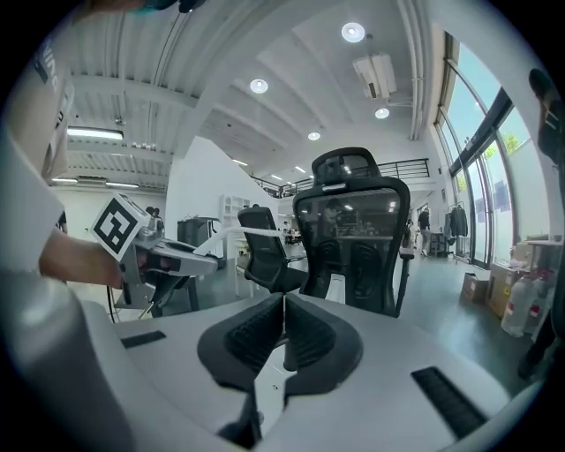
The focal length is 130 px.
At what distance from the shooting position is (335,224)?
0.56 metres

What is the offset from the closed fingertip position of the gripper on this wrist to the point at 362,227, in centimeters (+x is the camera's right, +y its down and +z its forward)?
(31.8, -5.1, 38.0)

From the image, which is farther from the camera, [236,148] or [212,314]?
[236,148]

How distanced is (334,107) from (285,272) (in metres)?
6.15

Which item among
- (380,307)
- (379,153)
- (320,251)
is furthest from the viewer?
(379,153)

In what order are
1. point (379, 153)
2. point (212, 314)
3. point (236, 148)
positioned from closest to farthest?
1. point (212, 314)
2. point (379, 153)
3. point (236, 148)

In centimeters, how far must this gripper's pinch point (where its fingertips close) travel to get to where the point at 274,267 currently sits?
83.6

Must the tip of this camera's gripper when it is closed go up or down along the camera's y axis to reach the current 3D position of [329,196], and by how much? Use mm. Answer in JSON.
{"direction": "up", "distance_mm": 181}

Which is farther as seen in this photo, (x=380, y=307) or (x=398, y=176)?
(x=398, y=176)

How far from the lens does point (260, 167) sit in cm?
657.6

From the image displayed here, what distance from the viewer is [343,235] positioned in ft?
1.81

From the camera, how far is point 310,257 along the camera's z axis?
69.7cm

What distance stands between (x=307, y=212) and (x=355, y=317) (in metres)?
0.60

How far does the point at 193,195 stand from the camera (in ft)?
9.07

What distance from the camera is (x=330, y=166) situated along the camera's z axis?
48.3 cm

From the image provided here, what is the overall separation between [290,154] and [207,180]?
14.088ft

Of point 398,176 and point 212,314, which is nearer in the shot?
point 212,314

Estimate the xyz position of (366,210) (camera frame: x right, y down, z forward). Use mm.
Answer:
(312, -62, 454)

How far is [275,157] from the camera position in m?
6.26

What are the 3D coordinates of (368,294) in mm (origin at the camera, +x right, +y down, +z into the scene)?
(366, 293, 485)

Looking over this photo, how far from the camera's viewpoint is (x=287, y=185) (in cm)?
691.4

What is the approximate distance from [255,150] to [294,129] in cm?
208.3

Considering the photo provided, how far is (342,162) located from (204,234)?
2590 mm

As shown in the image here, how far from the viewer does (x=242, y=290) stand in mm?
1707

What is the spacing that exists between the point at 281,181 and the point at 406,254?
697.9 centimetres

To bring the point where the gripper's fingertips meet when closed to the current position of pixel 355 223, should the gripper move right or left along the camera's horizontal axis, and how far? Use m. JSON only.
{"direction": "right", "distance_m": 0.295}

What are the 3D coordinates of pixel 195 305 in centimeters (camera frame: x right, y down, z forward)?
(-74.4, 66.3, 89.8)
